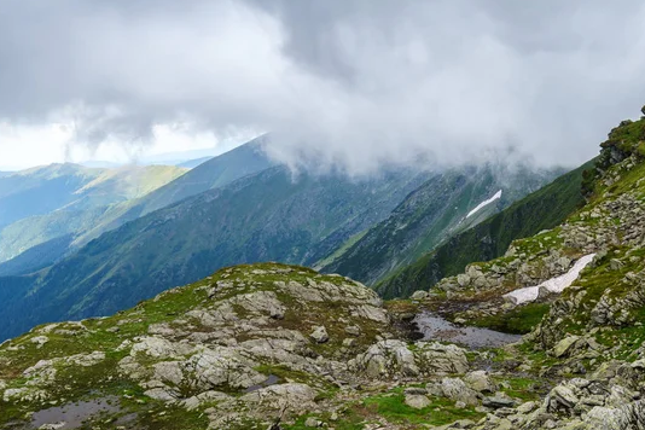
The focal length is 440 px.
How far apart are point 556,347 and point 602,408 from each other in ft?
117

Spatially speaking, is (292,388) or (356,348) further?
(356,348)

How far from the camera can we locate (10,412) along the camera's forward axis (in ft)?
148

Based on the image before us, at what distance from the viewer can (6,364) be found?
59.4m

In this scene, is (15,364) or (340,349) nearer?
(15,364)

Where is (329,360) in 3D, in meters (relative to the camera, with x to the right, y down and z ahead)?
(1.09, 23.19, 69.04)

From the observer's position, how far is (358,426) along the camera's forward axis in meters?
35.4

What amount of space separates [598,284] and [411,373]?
2911cm

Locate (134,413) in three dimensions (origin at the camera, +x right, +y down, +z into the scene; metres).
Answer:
(-18.65, 19.80, 43.71)

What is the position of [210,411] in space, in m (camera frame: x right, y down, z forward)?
(-10.61, 18.73, 41.65)

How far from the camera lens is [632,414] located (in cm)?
2202

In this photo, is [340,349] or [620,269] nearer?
[620,269]

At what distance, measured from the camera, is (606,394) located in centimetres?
2772

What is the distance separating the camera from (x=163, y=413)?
43248mm

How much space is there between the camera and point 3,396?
4772cm

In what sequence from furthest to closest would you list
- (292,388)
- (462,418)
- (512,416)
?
(292,388) > (462,418) > (512,416)

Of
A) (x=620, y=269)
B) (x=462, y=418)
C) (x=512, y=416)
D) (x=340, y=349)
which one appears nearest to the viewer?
(x=512, y=416)

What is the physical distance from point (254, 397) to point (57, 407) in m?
21.4

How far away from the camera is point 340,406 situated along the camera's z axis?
41.2m

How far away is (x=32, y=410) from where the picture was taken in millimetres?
45522

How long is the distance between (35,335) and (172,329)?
70.3 feet

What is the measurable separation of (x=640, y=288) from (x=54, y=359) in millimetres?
73397

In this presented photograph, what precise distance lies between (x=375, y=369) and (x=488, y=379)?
1814cm
